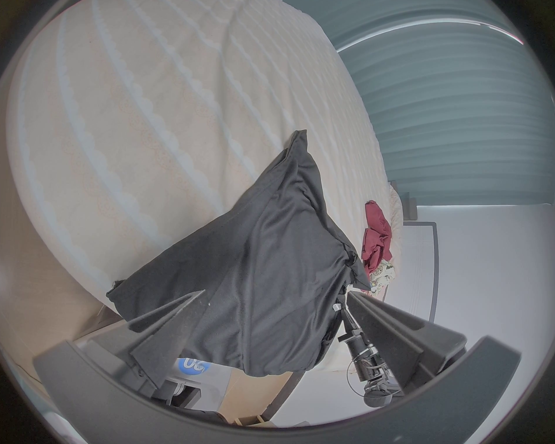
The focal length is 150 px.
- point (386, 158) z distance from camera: 129cm.
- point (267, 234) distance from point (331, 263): 22cm.
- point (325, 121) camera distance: 38cm.
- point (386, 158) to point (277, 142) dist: 163cm.
